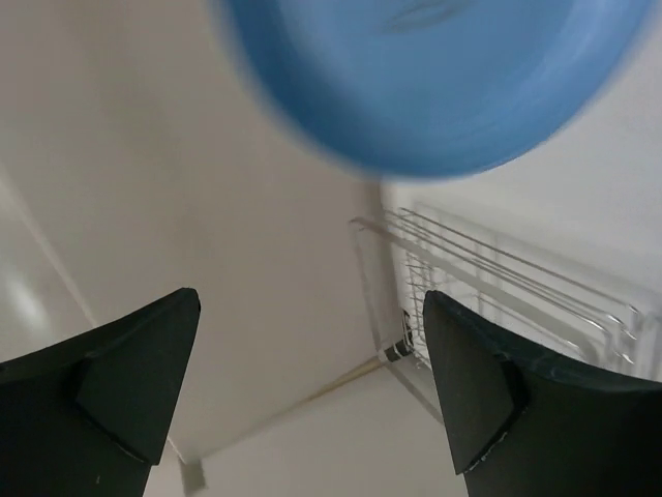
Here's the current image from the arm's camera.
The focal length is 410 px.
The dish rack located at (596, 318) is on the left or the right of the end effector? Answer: Right
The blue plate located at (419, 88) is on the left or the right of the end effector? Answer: Right
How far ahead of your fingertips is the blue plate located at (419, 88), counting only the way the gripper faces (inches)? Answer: ~5.1 in
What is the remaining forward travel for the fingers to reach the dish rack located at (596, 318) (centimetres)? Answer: ~13.7 cm
